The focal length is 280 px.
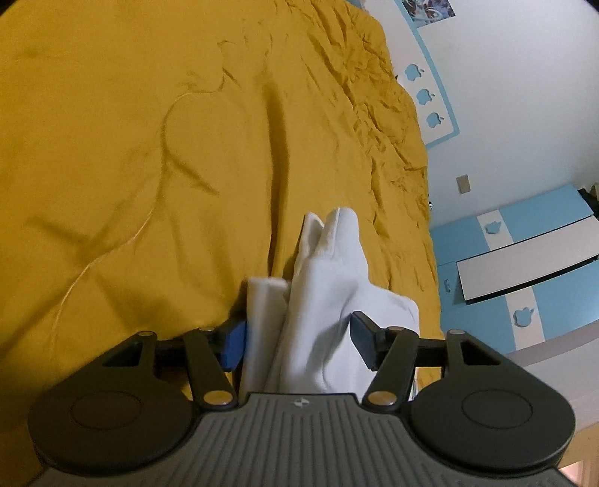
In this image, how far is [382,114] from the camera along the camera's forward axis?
3.100 feet

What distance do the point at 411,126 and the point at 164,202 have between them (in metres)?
1.33

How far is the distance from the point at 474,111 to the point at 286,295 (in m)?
1.96

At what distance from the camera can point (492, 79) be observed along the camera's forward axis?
1.20 m

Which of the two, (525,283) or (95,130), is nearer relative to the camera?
(95,130)

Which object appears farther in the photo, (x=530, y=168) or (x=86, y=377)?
(x=530, y=168)

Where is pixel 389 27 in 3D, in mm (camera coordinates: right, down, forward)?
(485, -1228, 1107)

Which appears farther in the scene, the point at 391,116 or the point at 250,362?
the point at 391,116

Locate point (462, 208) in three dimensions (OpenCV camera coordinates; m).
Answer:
(1.341, -0.341, 2.016)

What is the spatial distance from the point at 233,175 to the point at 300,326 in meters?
0.09

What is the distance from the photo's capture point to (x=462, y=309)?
5.375 ft

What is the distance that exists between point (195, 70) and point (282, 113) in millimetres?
95

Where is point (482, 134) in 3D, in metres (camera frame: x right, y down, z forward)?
(1.263, -0.803, 1.509)

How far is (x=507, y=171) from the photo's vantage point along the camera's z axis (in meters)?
1.65

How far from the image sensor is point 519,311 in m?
1.33

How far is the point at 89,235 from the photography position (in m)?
0.07

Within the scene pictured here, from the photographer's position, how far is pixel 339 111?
0.46m

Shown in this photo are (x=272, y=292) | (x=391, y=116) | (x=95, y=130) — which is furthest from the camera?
(x=391, y=116)

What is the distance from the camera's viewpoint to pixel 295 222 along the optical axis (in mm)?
189

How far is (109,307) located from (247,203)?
0.10 metres

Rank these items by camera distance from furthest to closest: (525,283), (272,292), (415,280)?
1. (525,283)
2. (415,280)
3. (272,292)

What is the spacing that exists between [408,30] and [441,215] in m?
1.49

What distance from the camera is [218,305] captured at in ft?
0.38
